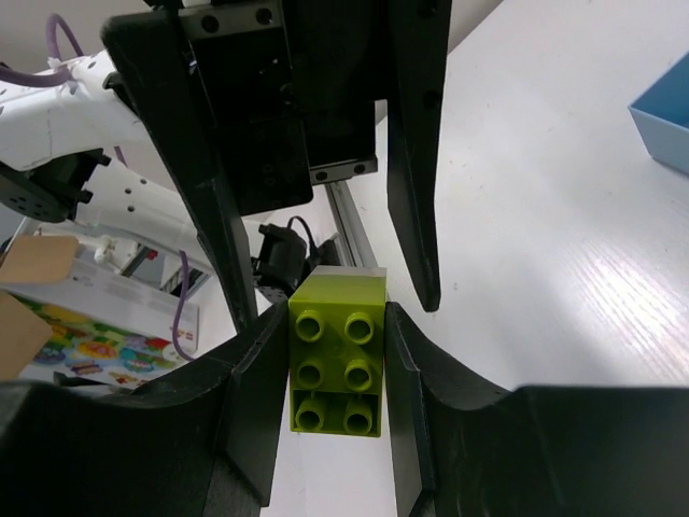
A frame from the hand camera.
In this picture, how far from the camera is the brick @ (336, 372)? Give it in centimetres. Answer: 13.8 cm.
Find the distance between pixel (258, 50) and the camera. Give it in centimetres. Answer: 15.9 cm.
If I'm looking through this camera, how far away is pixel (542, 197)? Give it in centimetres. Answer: 45.5 cm.
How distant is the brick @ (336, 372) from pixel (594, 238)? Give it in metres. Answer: 0.351 m.
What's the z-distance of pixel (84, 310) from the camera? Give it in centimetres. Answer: 71.8 cm.
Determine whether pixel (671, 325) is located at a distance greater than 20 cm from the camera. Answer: Yes.
